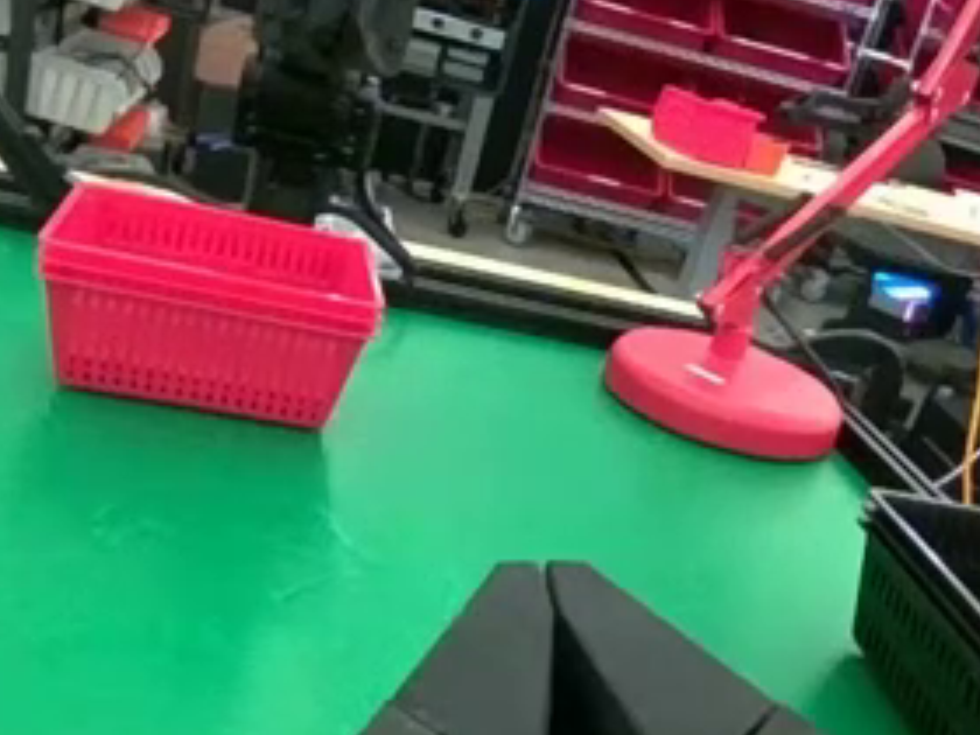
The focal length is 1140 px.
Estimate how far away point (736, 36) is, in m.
4.002
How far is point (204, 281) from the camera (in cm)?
47.7
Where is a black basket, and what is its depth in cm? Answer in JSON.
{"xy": [978, 652], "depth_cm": 36.7}
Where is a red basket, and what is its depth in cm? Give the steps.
Pixel: (218, 306)
Edges: (42, 277), (365, 341)
Apparent span = √((365 - 42)² + (341 - 277)²) = 329 px
Physical span ≈ 13.9 cm
Depth = focal length × physical span / apparent span = 1140 × 13.9 / 329 = 48.2 cm
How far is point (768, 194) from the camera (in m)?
2.346
